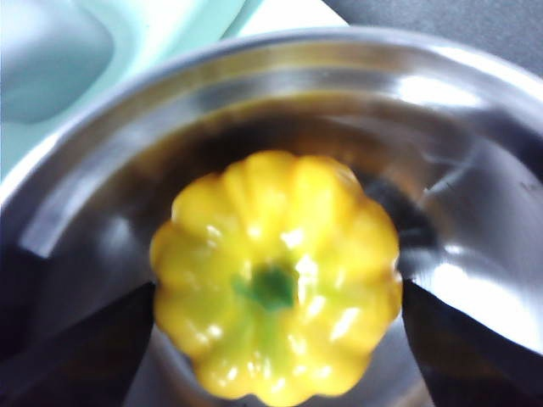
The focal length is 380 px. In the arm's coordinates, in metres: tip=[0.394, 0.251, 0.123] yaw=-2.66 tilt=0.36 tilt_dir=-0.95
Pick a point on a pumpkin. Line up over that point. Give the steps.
Pumpkin: pixel (277, 271)
Going straight down, the gripper lands at: (281, 294)
Gap right in the image ~ 0.000 m
Gap up in the image ~ 0.013 m
Image right, in the arm's axes = (cos(yaw), sin(yaw)) = (cos(-2.66), sin(-2.66)) = (-0.886, -0.463)
Image up, in the arm's axes = (-sin(yaw), cos(yaw)) = (0.463, -0.886)
Move = gap right * image right + gap up * image up = 0.000 * (-0.886, -0.463) + 0.013 * (0.463, -0.886) = (0.006, -0.012) m
Target = tip + move = (0.394, 0.251) + (0.006, -0.012) = (0.400, 0.239) m
Length of the move = sqrt(0.006**2 + (-0.012)**2) = 0.013 m
Lined up before the move (within 0.02 m)? 0.013 < 0.02, so yes
